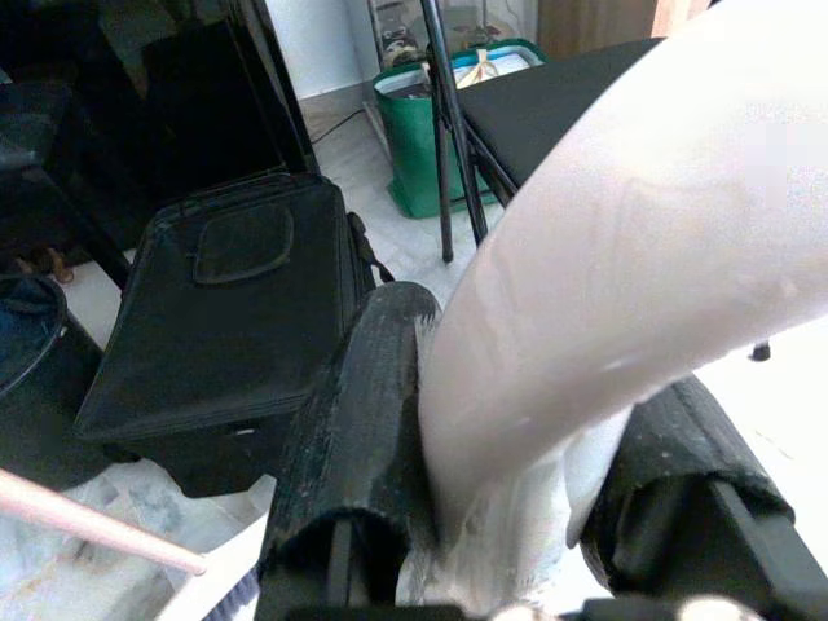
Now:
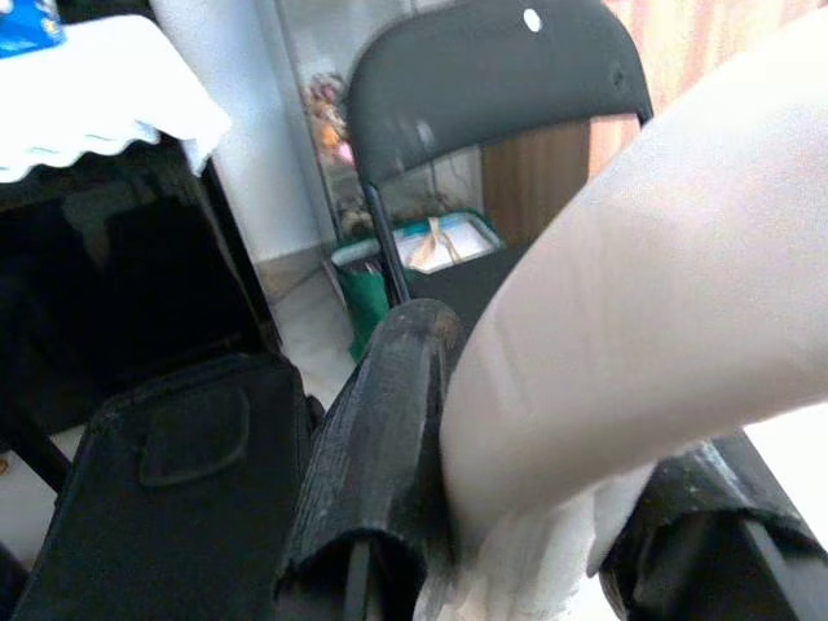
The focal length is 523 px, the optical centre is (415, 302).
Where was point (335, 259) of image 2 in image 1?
[379, 87]
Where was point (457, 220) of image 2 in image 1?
[507, 53]
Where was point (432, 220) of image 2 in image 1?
[481, 52]
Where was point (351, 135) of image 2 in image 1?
out of view
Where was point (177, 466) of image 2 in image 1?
[227, 268]
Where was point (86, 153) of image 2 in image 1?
out of view
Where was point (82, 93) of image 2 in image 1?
out of view
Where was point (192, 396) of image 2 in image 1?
[238, 210]
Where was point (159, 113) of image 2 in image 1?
out of view
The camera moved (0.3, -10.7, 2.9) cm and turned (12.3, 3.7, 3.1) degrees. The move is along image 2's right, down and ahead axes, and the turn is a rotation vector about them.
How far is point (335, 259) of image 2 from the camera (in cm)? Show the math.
In image 1: (379, 87)
Lens distortion: small
Without the rotation = (379, 87) rotated by (-12.3, -3.7, -3.1) degrees = (340, 211)
Parallax in y = 211 − 259 = -48 px
Pixels from centre = 211 − 302 = -91 px
Depth = (focal length × move down − pixels from centre × move ahead) / parallax = (523 × (-10.7) − (-91) × 2.9) / (-48) = (-5596.1 − (-263.9)) / (-48) = -5332.2 / (-48) = 111.1 cm
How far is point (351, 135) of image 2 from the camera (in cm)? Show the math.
In image 1: out of view, so can't triangulate
Depth by eye ≈ 64.0 cm
